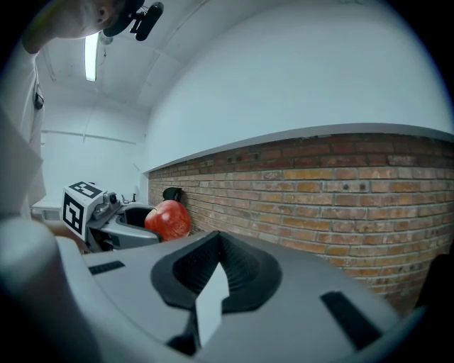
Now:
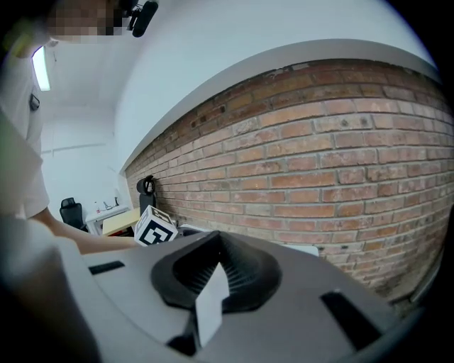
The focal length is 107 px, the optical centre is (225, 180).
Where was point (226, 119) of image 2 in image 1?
[258, 165]
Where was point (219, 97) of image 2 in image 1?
[255, 146]
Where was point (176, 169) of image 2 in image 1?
[205, 190]
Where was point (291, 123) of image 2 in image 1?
[305, 181]
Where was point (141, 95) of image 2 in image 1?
[185, 118]
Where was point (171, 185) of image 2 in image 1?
[197, 201]
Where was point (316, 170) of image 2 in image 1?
[316, 218]
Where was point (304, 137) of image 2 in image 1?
[313, 194]
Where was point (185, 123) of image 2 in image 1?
[223, 156]
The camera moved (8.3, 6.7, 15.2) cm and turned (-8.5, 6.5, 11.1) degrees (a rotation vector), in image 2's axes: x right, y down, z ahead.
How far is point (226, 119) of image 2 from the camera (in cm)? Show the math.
Same point in image 1: (258, 165)
Lens distortion: too large to triangulate
Depth by eye ≈ 42.7 cm
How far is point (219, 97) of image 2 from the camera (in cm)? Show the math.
Same point in image 1: (255, 146)
Lens distortion: too large to triangulate
Depth by eye ≈ 41.9 cm
